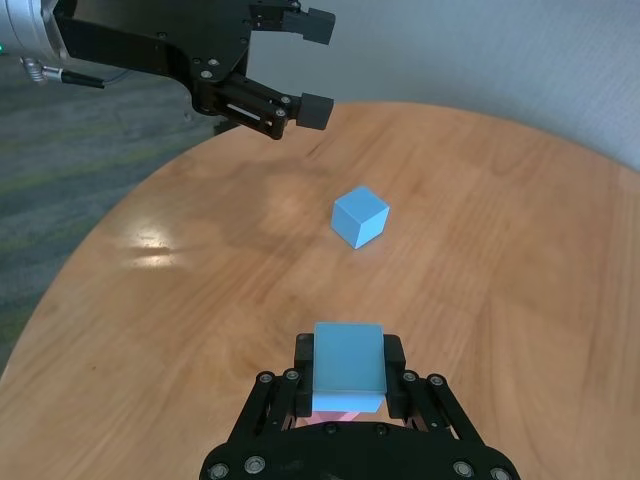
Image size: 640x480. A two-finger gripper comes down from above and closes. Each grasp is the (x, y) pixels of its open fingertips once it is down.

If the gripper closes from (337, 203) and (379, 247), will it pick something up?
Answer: Yes

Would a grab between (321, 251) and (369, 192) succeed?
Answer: Yes

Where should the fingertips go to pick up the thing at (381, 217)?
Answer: [[346, 190], [368, 267]]

